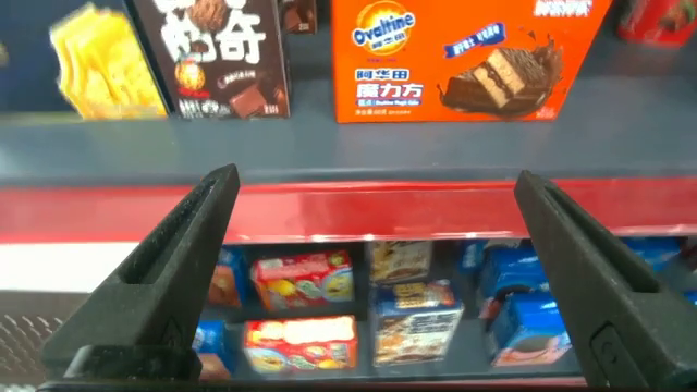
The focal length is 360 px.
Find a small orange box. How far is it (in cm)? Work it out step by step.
Position in the image: (296, 344)
Endpoints: (244, 347), (356, 341)
Size in pixels = sqrt((356 - 244)^2 + (347 - 341)^2) = 112 px
Physical size ≈ 14.9 cm
Distance from the camera = focal length * physical size / size in pixels = 360 * 14.9 / 112 = 47.9 cm
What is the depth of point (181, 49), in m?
0.234
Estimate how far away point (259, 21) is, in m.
0.218
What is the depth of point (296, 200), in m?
0.228
